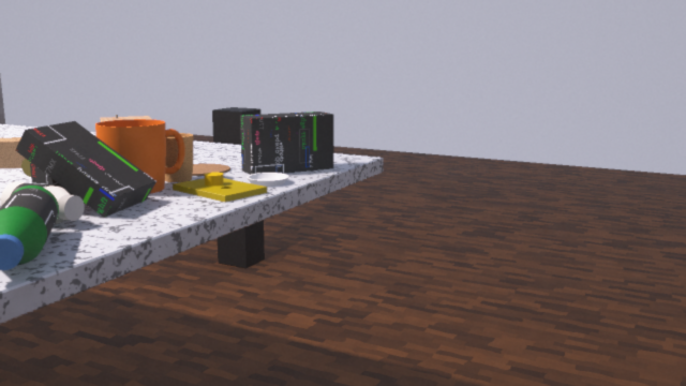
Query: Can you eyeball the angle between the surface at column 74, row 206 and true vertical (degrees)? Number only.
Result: 0
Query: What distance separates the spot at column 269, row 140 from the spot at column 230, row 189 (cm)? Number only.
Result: 17
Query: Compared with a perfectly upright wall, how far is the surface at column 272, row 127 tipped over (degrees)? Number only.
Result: 0
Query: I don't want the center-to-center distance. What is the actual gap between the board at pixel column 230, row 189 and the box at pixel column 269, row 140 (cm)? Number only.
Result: 7
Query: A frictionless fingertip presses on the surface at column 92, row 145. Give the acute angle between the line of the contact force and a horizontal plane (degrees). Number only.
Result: 57
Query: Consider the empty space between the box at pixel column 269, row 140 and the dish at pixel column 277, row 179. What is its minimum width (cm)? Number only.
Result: 3
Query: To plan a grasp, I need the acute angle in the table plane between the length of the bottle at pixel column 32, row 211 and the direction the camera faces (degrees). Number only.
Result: 16
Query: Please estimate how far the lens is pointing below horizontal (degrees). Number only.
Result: 13
